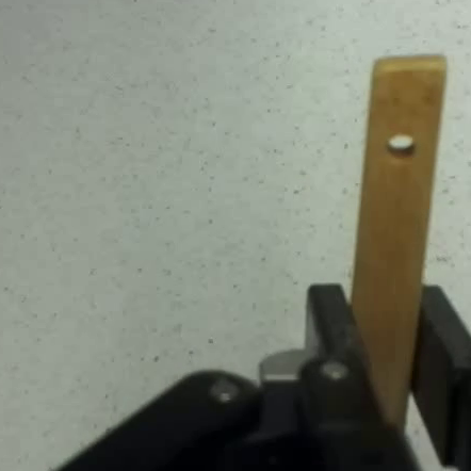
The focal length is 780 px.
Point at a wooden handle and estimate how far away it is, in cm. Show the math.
Position in the image: (402, 113)
Opposite edges: (357, 234), (425, 242)
Apparent span = sqrt((425 - 357)^2 + (242 - 234)^2) = 68 px
Actual span ≈ 1.3 cm
Depth = focal length * actual span / apparent span = 780 * 1.3 / 68 = 14.9 cm
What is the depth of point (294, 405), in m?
0.127
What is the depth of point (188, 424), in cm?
11.2
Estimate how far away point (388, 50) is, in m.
0.383
